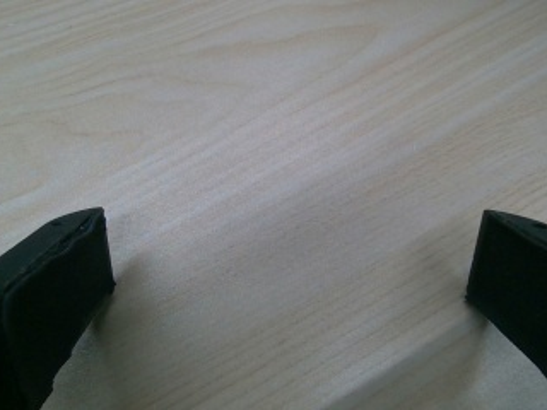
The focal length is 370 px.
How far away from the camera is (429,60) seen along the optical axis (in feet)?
0.45

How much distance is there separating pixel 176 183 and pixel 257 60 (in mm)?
56

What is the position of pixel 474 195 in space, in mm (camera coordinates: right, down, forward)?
(61, -3, 115)

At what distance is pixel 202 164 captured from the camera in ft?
0.38

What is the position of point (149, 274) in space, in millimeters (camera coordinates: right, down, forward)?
(-34, 19, 100)

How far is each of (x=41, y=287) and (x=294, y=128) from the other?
0.09 m

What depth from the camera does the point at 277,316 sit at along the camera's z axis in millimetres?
97

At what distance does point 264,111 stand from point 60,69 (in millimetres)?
76

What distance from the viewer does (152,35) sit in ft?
0.46

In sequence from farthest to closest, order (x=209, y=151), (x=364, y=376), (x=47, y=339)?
1. (x=209, y=151)
2. (x=364, y=376)
3. (x=47, y=339)

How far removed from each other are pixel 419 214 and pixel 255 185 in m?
0.05

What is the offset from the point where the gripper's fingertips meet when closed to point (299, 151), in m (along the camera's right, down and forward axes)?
(0.004, -0.025, 0.005)

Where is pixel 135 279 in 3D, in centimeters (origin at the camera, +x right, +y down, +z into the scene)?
(-3.8, 2.0, 10.0)

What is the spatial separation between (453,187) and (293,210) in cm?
5.0

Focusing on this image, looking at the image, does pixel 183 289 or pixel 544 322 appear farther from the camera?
pixel 183 289

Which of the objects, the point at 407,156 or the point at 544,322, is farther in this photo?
the point at 407,156

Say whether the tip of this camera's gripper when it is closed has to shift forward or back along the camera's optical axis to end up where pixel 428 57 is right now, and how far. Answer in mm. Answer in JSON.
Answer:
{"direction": "forward", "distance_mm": 25}

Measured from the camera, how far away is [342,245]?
0.348ft

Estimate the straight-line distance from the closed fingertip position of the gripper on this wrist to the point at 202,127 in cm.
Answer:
4.4

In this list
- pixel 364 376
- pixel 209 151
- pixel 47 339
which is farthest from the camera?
pixel 209 151

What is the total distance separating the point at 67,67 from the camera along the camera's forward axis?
131 mm

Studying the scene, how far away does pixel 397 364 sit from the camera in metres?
0.09

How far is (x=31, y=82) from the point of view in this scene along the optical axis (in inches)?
5.00

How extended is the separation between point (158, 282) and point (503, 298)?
0.268 ft

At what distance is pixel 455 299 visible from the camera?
0.10 metres

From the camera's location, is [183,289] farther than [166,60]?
No

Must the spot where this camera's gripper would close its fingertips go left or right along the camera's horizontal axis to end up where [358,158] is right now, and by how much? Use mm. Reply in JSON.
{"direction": "right", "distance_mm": 22}
